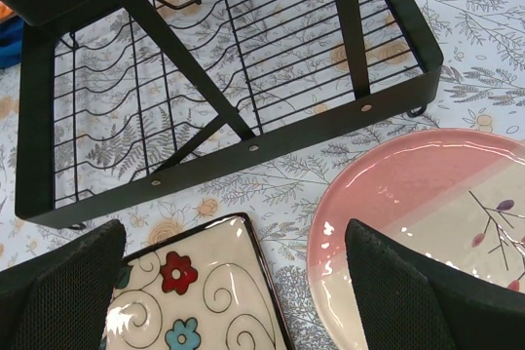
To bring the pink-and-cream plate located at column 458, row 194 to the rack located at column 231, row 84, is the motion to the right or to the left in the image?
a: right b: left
b
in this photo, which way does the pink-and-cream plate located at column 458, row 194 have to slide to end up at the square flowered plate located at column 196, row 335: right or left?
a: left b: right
a
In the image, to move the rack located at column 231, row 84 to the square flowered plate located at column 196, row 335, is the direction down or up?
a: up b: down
b
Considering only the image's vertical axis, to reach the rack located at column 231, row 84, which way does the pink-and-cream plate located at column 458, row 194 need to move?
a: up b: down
a
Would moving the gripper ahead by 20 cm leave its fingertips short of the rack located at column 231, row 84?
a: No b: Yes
b
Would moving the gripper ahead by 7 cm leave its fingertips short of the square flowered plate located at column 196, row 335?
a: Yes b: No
b
